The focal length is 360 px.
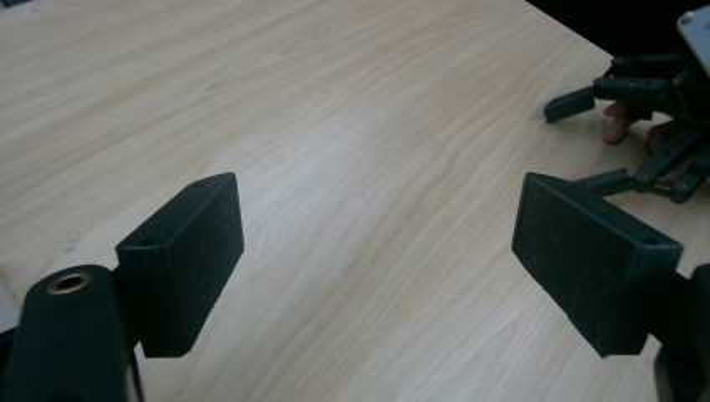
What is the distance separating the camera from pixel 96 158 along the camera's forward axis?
26.4 cm

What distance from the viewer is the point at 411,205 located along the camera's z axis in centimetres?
27.8

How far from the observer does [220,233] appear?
92 millimetres

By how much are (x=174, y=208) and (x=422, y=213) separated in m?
0.213

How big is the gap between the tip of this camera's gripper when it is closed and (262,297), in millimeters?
151

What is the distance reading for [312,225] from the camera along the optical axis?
0.260m

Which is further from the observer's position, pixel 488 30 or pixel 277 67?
pixel 488 30

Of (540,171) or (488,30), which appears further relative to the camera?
(488,30)

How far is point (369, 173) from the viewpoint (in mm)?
287

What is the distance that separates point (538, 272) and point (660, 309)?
29mm

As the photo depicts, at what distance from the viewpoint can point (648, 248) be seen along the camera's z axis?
6.8cm

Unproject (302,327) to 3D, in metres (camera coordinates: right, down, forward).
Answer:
(-0.033, 0.079, 0.226)

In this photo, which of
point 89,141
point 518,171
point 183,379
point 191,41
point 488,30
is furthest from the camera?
point 488,30

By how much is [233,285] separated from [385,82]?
22.3cm

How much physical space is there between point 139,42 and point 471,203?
322 mm

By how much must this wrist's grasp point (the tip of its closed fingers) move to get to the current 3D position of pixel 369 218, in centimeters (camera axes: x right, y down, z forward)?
(0.0, 1.1, 15.6)

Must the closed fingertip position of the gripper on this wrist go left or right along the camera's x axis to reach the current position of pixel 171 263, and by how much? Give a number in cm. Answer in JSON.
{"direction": "left", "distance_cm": 4.6}

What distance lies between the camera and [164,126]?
285mm

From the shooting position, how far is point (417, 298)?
24.4 centimetres

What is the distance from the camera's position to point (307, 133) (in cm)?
29.9

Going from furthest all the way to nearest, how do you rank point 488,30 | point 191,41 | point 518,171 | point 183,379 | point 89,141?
point 488,30, point 191,41, point 518,171, point 89,141, point 183,379

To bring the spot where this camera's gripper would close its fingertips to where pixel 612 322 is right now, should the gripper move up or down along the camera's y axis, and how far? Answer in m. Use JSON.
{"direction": "down", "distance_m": 0.023}

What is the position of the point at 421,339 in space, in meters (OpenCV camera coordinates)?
(0.042, 0.088, 0.231)

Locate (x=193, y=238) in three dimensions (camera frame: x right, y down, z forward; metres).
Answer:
(-0.036, 0.008, 0.080)

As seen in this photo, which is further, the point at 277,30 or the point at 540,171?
the point at 277,30

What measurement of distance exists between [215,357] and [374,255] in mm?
118

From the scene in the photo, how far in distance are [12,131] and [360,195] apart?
26.1cm
